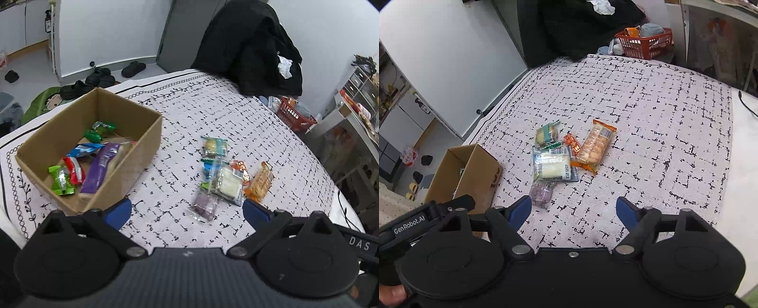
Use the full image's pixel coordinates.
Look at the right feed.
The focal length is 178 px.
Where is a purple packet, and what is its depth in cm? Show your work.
Position in the image: (542, 192)
Edge pixels: (536, 206), (545, 181)
Span in pixels = √((545 - 536)² + (206 - 181)²) = 27 px
Real span ≈ 4.8 cm
Distance from the camera = focal length · real span / span in pixels = 178 · 4.8 / 27 = 31.6 cm
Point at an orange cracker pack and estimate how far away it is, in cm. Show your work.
Position in the image: (596, 144)
Edge pixels: (585, 140), (605, 151)
Span in pixels = √((605 - 585)² + (151 - 140)²) = 23 px
Real span ≈ 4.1 cm
Distance from the camera = focal length · real span / span in pixels = 178 · 4.1 / 23 = 31.7 cm
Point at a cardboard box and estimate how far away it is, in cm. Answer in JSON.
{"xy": [478, 170], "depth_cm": 32.7}
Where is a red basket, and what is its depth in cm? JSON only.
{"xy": [643, 42], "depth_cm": 40.8}
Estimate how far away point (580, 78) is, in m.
0.47
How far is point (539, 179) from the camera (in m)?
0.31
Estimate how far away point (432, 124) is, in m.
1.88
